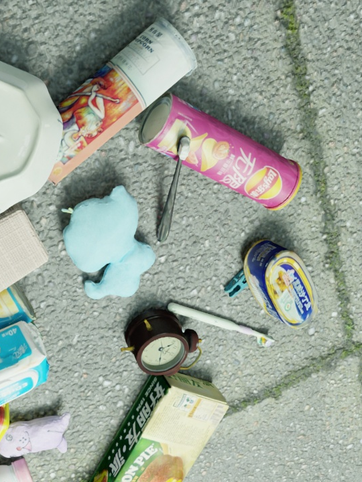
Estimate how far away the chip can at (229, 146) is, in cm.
76.8
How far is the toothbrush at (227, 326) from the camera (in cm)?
90.8
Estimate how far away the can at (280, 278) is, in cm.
88.1
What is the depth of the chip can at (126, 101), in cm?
70.2
